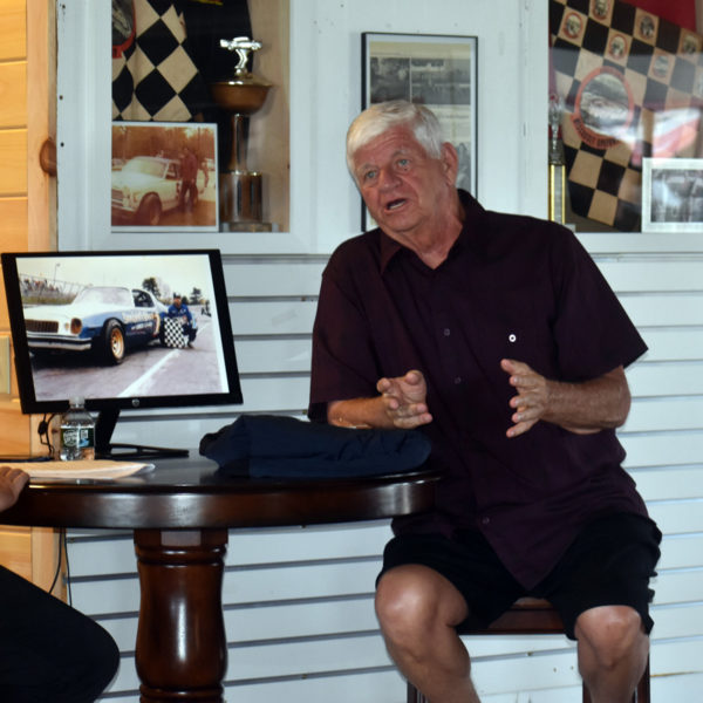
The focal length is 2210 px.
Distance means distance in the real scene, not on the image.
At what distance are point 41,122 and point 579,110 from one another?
171 cm

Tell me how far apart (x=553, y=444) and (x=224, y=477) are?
907 mm

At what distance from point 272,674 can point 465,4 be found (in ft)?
6.16

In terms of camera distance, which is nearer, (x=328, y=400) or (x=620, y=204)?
(x=328, y=400)

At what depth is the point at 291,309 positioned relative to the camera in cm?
583

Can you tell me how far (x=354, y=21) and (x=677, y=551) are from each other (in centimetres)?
179

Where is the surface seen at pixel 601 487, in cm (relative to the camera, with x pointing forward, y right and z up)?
(459, 52, -28)

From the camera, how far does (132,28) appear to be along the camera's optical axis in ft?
18.6

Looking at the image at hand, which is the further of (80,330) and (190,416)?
(190,416)

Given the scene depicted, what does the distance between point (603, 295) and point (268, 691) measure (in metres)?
1.64

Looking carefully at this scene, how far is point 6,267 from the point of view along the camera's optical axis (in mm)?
4741

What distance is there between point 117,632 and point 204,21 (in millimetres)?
1598

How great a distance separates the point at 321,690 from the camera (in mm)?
5899

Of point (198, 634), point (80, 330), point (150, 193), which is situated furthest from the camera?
point (150, 193)

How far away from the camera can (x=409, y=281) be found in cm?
488

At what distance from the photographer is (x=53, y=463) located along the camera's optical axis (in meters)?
4.28

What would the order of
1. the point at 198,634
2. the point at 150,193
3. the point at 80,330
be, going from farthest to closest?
the point at 150,193
the point at 80,330
the point at 198,634

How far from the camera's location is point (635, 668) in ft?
13.8

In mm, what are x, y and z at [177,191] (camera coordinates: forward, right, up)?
(5709, -450, 413)

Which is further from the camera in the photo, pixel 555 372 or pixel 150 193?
pixel 150 193

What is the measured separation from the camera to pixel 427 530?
15.2 ft

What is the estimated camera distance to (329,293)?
5.03 meters

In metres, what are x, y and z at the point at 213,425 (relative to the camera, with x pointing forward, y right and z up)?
(5.69, -0.35, -0.19)
